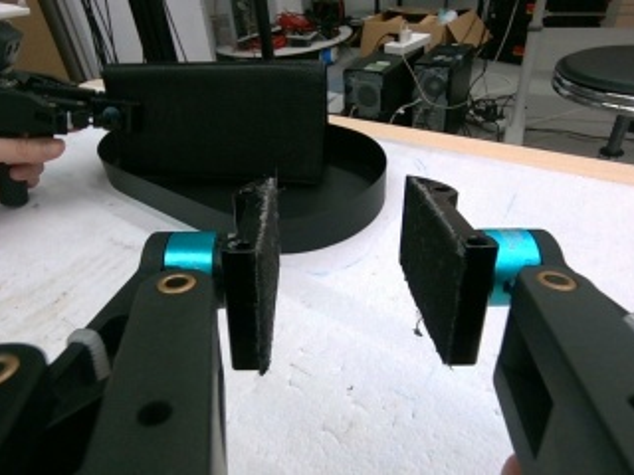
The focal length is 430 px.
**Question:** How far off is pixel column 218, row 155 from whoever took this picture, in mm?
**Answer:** 368 mm

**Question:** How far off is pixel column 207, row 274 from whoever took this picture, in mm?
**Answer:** 75 mm

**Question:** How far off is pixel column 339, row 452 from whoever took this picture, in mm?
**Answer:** 189 mm

